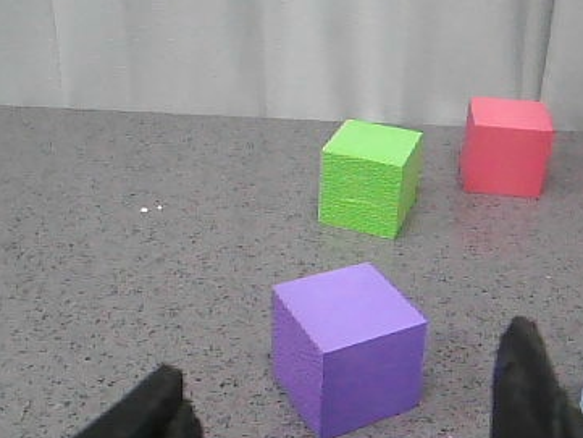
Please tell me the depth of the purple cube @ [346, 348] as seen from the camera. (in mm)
around 374mm
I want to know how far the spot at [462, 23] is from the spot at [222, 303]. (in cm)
around 36.3cm
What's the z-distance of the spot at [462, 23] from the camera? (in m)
around 0.706m
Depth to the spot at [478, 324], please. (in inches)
around 19.1in
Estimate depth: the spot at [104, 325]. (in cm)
around 48.2cm
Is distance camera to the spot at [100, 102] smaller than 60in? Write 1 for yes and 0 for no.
1
